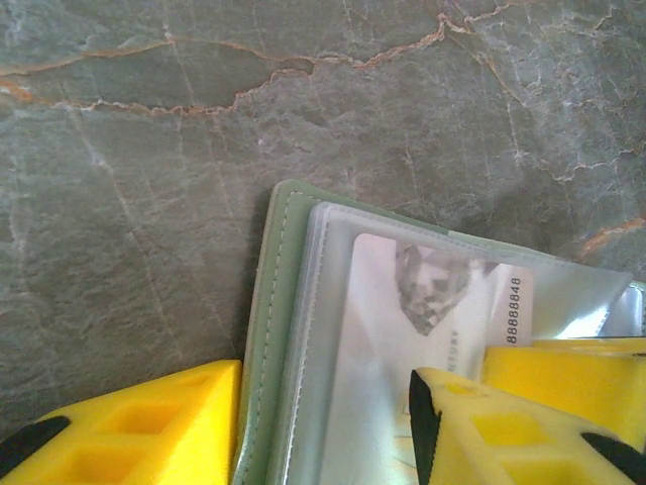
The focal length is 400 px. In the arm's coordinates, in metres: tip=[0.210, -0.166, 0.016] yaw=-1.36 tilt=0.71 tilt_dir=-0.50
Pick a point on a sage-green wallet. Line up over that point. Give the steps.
Sage-green wallet: at (264, 303)
Spot straight below the gripper: (323, 390)
Error right in the picture ≈ -0.012 m
Error up in the picture ≈ 0.021 m
Picture right, in the arm's axes = (cos(yaw), sin(yaw)) = (cos(-1.36), sin(-1.36)) = (0.209, -0.978)
Picture up, in the arm's axes = (-sin(yaw), cos(yaw)) = (0.978, 0.209)
Move = error right · picture right + error up · picture up = -0.012 · (0.209, -0.978) + 0.021 · (0.978, 0.209) = (0.018, 0.016) m
New position = tip + move = (0.210, -0.166) + (0.018, 0.016) = (0.228, -0.150) m
Distance to move = √(0.018² + 0.016²) = 0.024 m
Lined up before the move (within 0.02 m)? 0.024 ≥ 0.02, so no
